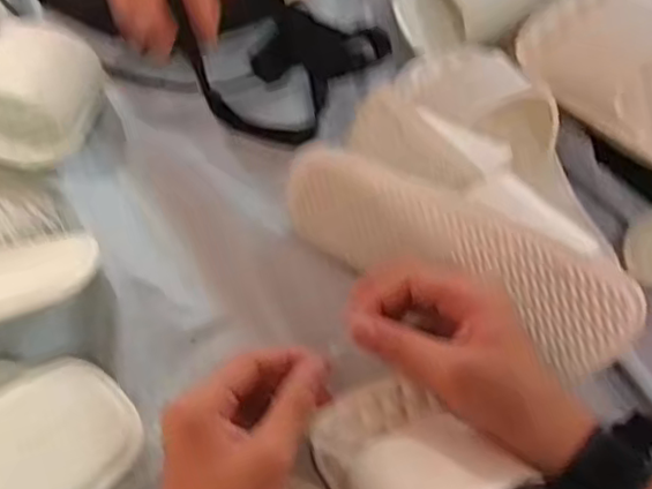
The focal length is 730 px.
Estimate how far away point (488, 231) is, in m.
0.447
